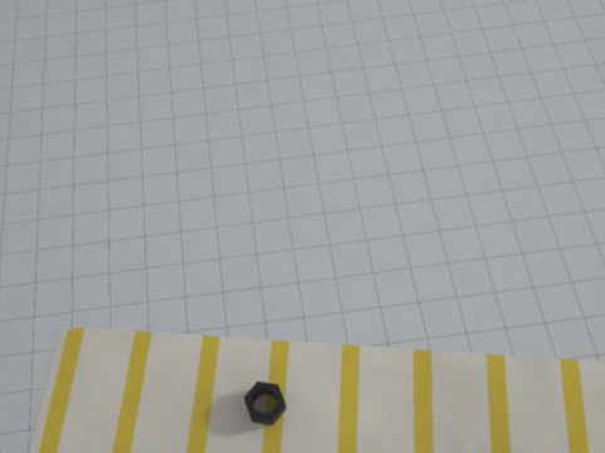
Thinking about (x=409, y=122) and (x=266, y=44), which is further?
(x=266, y=44)

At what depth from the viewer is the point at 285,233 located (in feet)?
1.24

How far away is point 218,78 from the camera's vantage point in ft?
1.40

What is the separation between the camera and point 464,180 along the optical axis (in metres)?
0.39

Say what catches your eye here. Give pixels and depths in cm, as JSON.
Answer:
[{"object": "nut", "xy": [265, 390], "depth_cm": 33.1}]

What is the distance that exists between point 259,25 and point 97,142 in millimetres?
120

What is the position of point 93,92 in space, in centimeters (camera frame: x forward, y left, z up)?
(42.3, 11.8, 7.6)

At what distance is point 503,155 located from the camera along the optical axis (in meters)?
0.40

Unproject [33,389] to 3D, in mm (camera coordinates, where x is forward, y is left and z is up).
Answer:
(338, 122, -74)

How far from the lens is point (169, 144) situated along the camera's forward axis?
0.41 metres

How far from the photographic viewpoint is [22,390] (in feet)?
1.11

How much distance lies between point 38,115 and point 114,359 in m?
0.15

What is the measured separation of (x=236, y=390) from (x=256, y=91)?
6.76 inches

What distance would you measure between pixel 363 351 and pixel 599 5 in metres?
0.26

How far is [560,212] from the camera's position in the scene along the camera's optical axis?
1.248 feet

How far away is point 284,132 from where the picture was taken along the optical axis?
0.41m

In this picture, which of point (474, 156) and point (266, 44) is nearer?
point (474, 156)
